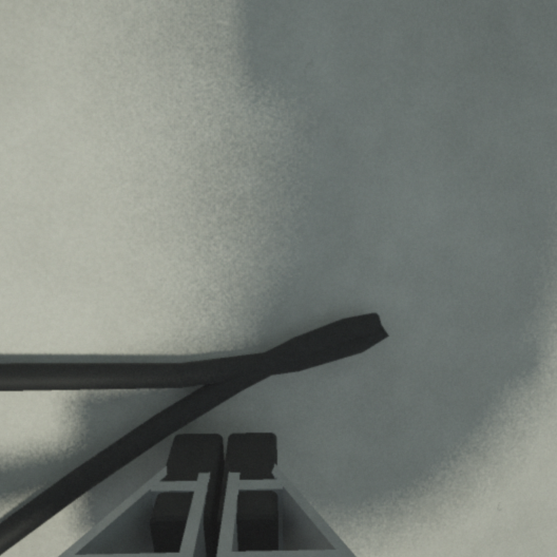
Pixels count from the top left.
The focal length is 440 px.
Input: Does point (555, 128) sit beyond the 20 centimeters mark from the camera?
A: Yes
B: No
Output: B
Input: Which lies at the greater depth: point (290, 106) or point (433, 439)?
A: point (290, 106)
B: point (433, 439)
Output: B
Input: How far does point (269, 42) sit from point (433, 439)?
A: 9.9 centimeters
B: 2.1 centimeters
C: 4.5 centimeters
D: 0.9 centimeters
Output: A
